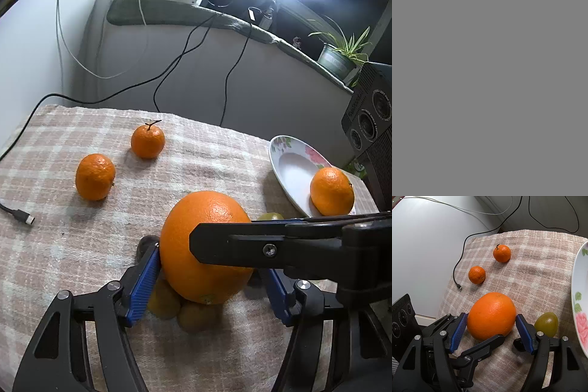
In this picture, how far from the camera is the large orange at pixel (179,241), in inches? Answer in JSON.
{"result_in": 3.8}
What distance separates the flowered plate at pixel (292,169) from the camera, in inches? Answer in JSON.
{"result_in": 10.1}
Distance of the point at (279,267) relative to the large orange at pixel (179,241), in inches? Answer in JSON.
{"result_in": 2.1}
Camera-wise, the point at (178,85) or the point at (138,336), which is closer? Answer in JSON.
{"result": "point at (138,336)"}
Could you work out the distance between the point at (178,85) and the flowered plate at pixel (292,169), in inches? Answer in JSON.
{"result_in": 14.9}
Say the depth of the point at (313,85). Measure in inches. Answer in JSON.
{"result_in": 16.8}
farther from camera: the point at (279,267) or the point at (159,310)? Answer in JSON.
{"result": "point at (159,310)"}
